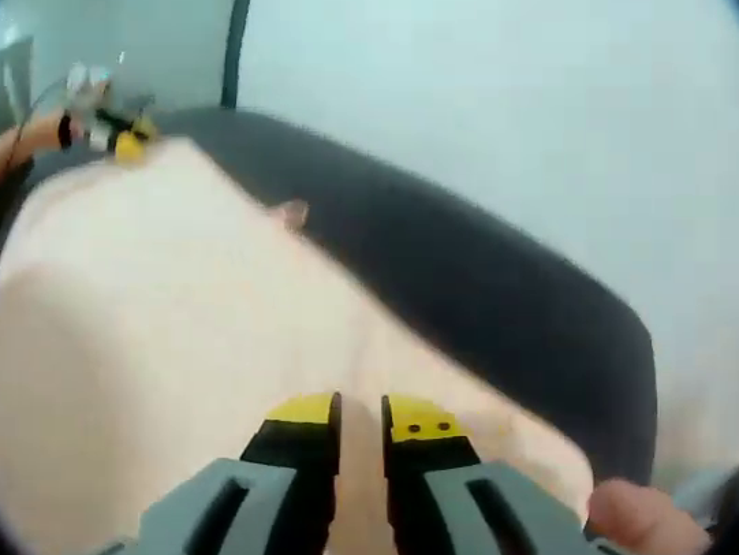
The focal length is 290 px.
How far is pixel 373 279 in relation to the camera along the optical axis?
22.5cm

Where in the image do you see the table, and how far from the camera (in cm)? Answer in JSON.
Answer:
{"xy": [506, 289], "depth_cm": 25.5}

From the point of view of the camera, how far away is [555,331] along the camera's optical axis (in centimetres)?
22.0

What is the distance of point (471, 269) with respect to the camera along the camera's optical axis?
26.7cm

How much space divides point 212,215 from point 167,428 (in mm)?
210

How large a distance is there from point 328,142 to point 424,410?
559 mm

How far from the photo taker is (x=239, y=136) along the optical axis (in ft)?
1.620

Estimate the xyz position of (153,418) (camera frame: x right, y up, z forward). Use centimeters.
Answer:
(-10.6, -7.3, 10.0)

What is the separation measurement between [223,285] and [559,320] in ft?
0.957

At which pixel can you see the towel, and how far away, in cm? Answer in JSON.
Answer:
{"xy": [176, 328], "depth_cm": 14.5}

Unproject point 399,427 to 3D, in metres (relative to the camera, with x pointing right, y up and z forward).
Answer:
(0.010, -0.051, 0.088)

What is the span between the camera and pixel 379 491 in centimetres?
10.1

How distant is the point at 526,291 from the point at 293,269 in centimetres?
22.0

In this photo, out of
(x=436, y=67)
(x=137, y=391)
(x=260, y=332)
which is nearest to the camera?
(x=137, y=391)

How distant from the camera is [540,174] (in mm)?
332

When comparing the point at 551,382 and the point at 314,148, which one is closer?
the point at 551,382

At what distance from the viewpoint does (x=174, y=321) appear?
148 mm

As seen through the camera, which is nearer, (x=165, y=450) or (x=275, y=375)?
(x=165, y=450)

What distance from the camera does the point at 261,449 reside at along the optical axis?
0.227ft
